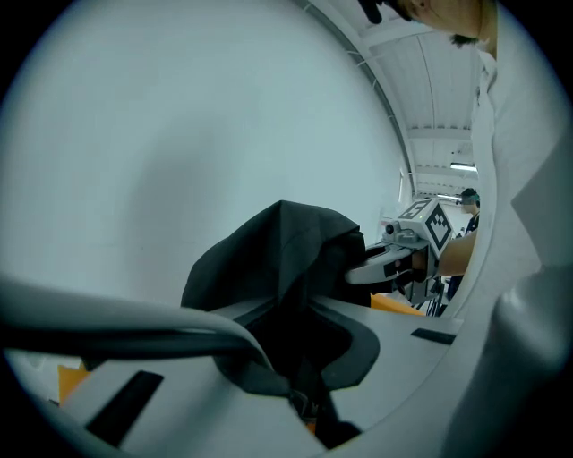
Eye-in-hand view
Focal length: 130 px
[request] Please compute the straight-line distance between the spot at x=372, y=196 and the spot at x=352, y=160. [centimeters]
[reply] 46.7cm
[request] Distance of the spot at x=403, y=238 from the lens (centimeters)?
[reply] 16.5cm
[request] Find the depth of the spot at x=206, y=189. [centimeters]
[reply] 36.4cm
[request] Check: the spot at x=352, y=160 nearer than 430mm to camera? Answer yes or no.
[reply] No
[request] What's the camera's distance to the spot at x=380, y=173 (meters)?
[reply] 1.214m
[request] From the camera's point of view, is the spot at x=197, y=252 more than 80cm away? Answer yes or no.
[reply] No
